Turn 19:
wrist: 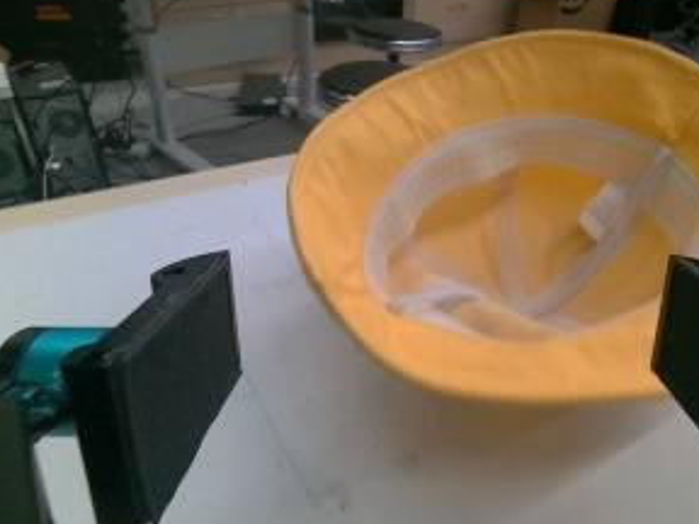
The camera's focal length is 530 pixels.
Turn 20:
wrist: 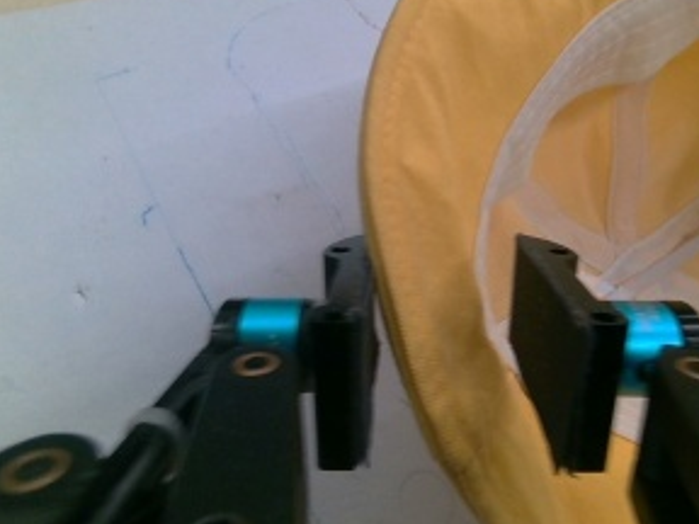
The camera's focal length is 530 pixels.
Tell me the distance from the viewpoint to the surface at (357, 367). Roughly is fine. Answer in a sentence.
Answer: Along the camera's viewing axis, the surface at (357, 367) is 0.08 meters out.
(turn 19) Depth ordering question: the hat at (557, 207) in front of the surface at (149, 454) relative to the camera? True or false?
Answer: False.
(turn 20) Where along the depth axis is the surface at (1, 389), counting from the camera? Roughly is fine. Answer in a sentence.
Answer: By my estimate, the surface at (1, 389) is 0.16 meters from the camera.
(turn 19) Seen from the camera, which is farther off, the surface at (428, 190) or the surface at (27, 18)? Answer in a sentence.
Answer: Measured from the camera, the farther of the surface at (428, 190) and the surface at (27, 18) is the surface at (27, 18).
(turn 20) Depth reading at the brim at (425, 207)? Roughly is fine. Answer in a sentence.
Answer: Measured from the camera, the brim at (425, 207) is 0.10 meters away.
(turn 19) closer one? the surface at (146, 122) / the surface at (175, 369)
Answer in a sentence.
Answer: In the depth comparison of the surface at (146, 122) and the surface at (175, 369), the closer one is the surface at (175, 369).
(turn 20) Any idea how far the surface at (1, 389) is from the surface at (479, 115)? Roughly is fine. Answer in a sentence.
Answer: Going straight from the surface at (1, 389) to the surface at (479, 115) covers 0.15 meters.
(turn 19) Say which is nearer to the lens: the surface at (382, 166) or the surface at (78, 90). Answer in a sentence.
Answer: Looking at the surface at (382, 166) and the surface at (78, 90), what sits nearer the lens is the surface at (382, 166).
